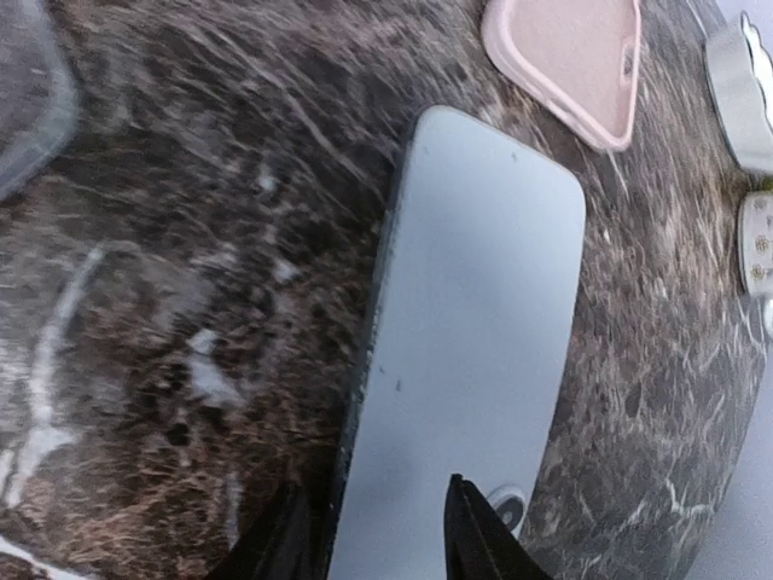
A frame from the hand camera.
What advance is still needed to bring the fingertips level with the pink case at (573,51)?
94 mm
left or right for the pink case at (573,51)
Right
